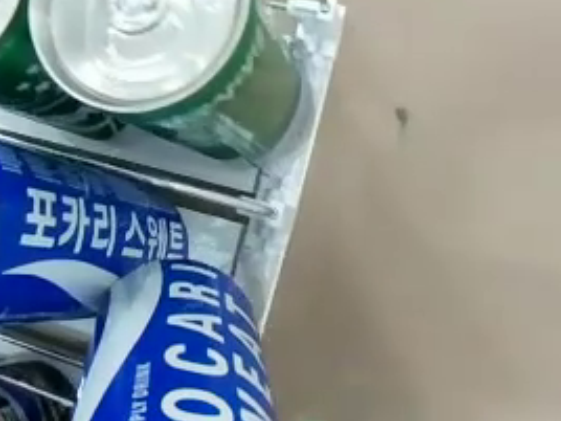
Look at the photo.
The offset in depth of the point at (130, 220) relative to the slim blue-and-white metal drink can near (174, 415) is 11 centimeters.
The distance between the lens and the point at (118, 365) is 15 centimeters.
The distance between the camera and the point at (206, 279) comes out to 20 centimeters.
The picture puts the point at (338, 68) at a depth of 30 centimeters.
The point at (21, 315) sits 20 centimeters from the camera.
The z-distance from the camera to the point at (296, 269) is 30 centimeters.
